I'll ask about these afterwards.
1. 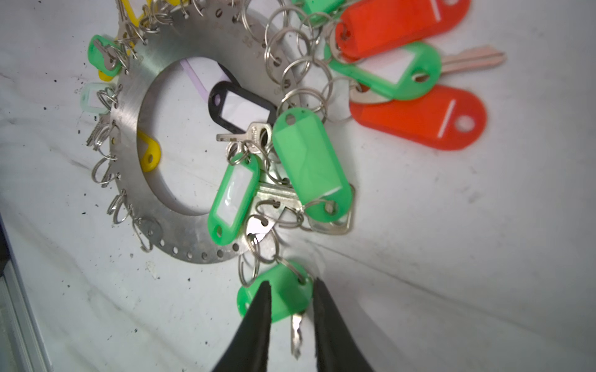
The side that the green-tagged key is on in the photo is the left.
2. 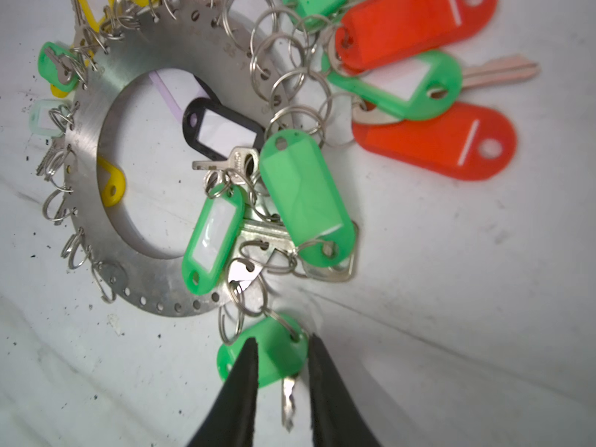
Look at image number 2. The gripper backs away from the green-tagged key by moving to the right.
